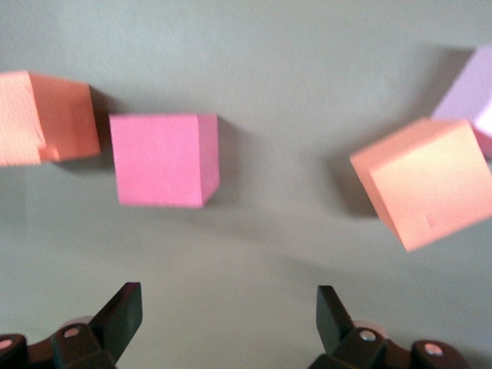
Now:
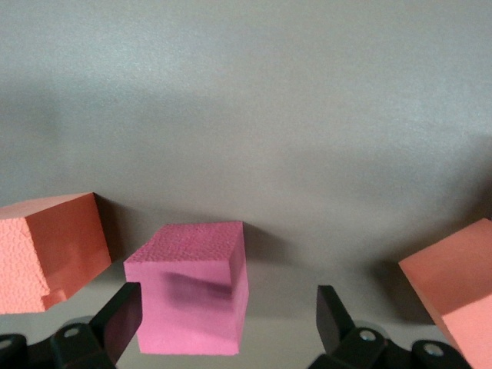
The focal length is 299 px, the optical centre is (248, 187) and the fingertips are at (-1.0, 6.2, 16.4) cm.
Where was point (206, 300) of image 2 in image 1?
[177, 154]
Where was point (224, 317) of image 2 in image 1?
[191, 170]
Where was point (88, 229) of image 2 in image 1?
[82, 112]
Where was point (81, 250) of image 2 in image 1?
[75, 126]
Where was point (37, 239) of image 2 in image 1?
[38, 97]
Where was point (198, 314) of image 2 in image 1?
[170, 167]
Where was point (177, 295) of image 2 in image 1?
[153, 148]
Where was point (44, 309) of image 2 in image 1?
[39, 160]
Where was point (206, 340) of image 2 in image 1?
[175, 191]
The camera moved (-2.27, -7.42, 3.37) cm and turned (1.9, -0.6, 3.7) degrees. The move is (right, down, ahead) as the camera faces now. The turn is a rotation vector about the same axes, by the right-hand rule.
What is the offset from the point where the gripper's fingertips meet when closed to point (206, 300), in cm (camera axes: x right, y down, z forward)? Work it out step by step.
Match in image 1: (177, 154)
Lens distortion: small
With the camera's turn undone = (177, 154) rotated by (-1.9, 0.6, -3.7) degrees = (179, 169)
Shift in y = 169 - 300 = -131 px
Pixels from centre = 169 - 187 = -18 px
Depth = (focal length * move down - pixels from centre * move ahead) / shift = (299 * (-7.42) - (-18) * 3.37) / (-131) = (-2218.58 - (-60.66)) / (-131) = -2157.92 / (-131) = 16.5 cm
Right of the camera = (x - centre x) * depth / focal length = (206 - 248) * 16.5 / 299 = -2.3 cm
Down from the camera = (y - centre y) * depth / focal length = (300 - 187) * 16.5 / 299 = 6.2 cm
From the fingertips = (right, down, depth) - fingertips = (-2.3, 6.2, 16.5) - (-1.0, 6.2, 16.4) = (-1.3, 0.0, 0.1) cm
Between the fingers? yes
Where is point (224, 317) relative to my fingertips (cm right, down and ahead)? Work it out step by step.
Match in image 1: (191, 170)
Lens distortion: small
With the camera's turn undone = (191, 170) rotated by (-1.9, 0.6, -3.7) degrees = (194, 184)
Shift in y = 184 - 317 = -133 px
Pixels from centre = 184 - 187 = -3 px
Depth = (focal length * move down - pixels from centre * move ahead) / shift = (299 * (-7.42) - (-3) * 3.37) / (-133) = (-2218.58 - (-10.11)) / (-133) = -2208.47 / (-133) = 16.6 cm
Right of the camera = (x - centre x) * depth / focal length = (224 - 248) * 16.6 / 299 = -1.3 cm
Down from the camera = (y - centre y) * depth / focal length = (317 - 187) * 16.6 / 299 = 7.2 cm
From the fingertips = (right, down, depth) - fingertips = (-1.3, 7.2, 16.6) - (-1.0, 6.2, 16.4) = (-0.3, 1.0, 0.2) cm
Between the fingers? maybe
